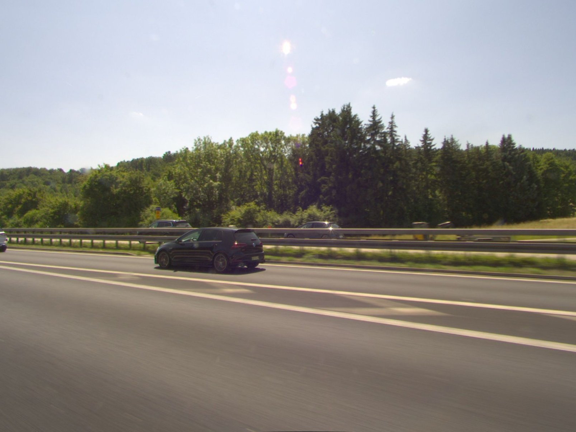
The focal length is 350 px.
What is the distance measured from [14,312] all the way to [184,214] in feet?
205

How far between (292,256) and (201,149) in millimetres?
53664

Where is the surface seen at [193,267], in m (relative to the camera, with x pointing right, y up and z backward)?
(-3.19, -1.68, -12.06)

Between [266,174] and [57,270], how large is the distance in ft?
210

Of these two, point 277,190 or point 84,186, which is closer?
point 84,186

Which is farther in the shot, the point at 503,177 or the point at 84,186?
the point at 503,177

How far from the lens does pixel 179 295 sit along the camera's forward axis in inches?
307

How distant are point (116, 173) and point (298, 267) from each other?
166 feet

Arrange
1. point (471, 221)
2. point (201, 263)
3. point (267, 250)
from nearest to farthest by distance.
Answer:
point (267, 250)
point (201, 263)
point (471, 221)

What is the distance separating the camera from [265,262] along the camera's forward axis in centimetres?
1071

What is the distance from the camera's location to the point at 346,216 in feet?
175

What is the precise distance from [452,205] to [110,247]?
1984 inches

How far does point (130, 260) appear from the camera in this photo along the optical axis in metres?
16.0

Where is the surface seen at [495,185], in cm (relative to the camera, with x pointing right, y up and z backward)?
(3689, 519, -6132)

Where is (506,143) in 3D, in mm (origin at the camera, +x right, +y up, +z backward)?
(40256, 12812, -63525)

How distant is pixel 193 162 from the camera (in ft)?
205

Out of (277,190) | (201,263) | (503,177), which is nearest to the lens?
(201,263)

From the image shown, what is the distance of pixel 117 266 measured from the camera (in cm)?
1346

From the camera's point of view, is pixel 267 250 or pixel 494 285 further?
pixel 267 250

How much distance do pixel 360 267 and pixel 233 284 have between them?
5.31m

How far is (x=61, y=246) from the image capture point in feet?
82.6

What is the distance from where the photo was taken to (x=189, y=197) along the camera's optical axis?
66649 millimetres

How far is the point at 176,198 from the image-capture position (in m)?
68.6
